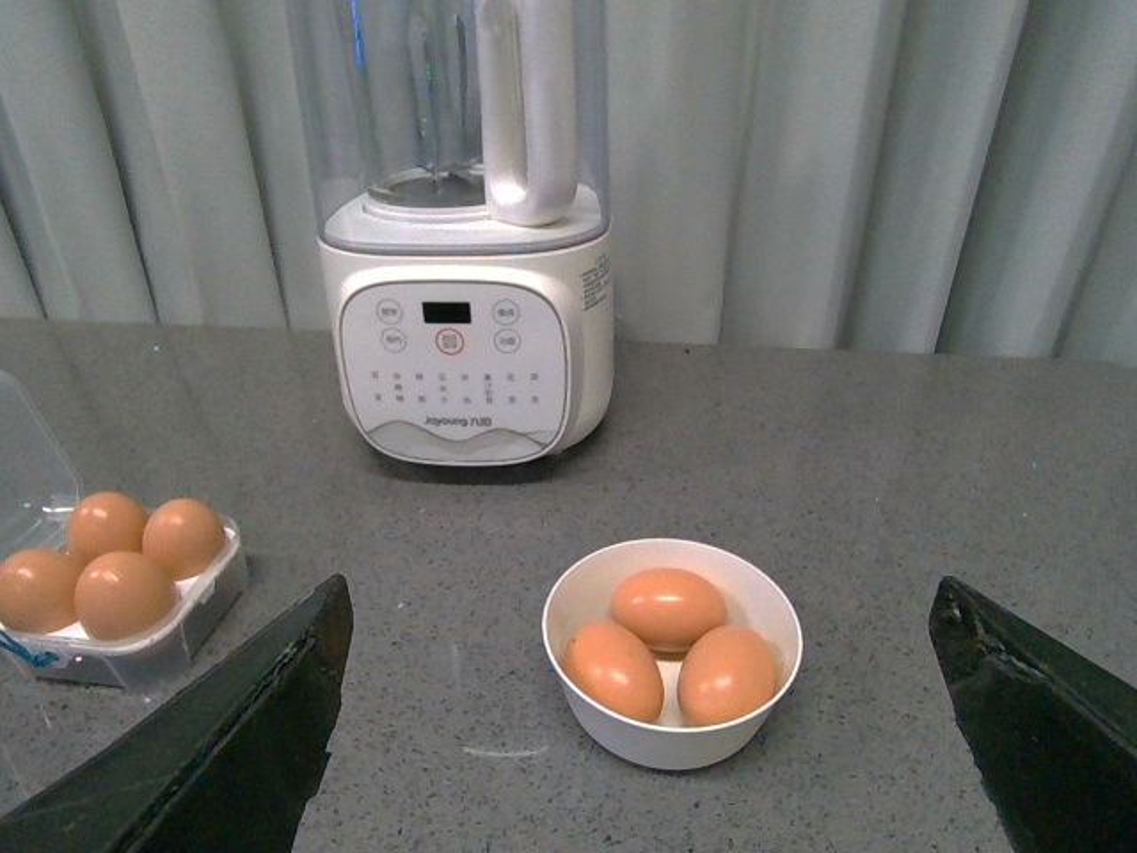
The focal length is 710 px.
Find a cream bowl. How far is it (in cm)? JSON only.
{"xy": [674, 731], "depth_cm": 28.5}
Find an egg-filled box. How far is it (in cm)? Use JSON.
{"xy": [125, 615], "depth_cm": 33.9}
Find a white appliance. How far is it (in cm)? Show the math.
Position in the image: (466, 338)
Edge pixels: (320, 235), (608, 225)
Size in pixels = √((608 − 320)² + (235 − 225)²) = 288 px
Actual size ≈ 18.6 cm
Depth = focal length × actual size / size in pixels = 710 × 18.6 / 288 = 45.9 cm
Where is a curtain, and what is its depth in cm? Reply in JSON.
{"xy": [851, 160], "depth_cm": 63.3}
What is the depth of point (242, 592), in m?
0.413
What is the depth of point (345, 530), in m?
0.464
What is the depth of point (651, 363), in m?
0.685
